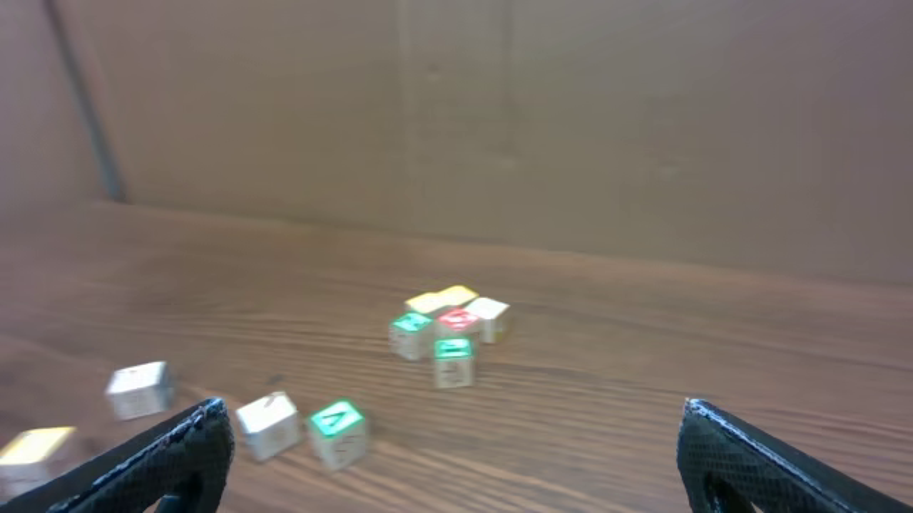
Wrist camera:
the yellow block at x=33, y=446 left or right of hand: Left
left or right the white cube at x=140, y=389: Left
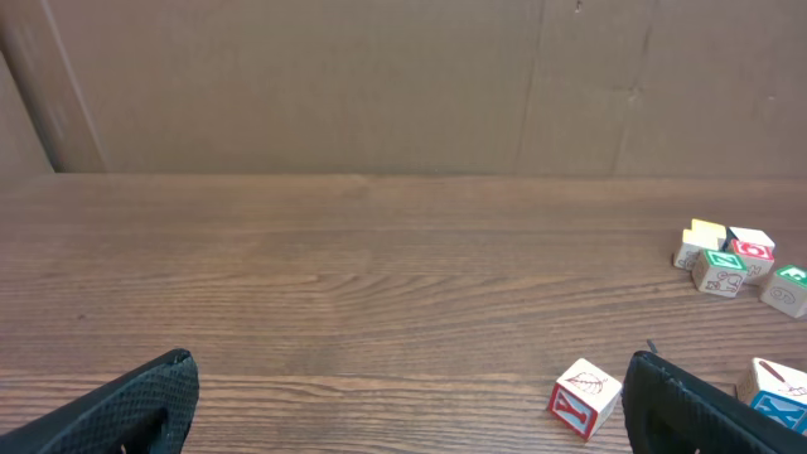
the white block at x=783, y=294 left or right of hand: Right
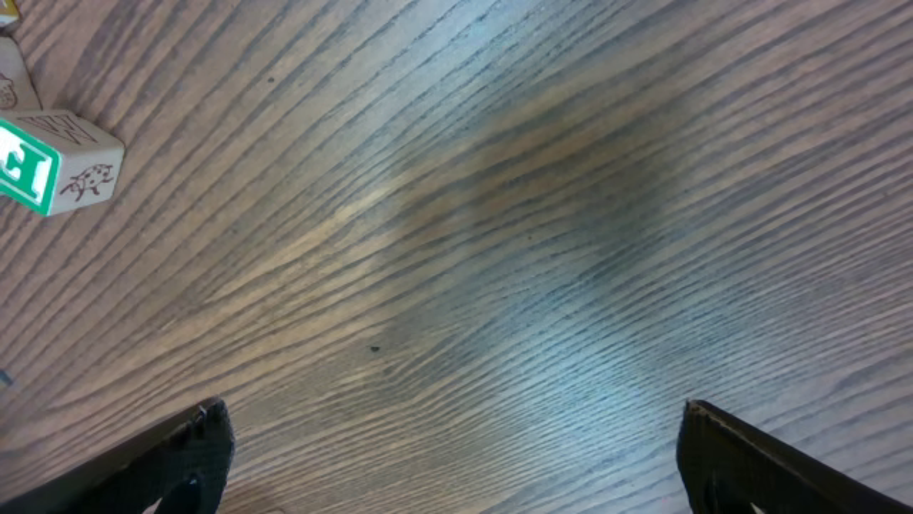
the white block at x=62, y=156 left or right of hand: Left
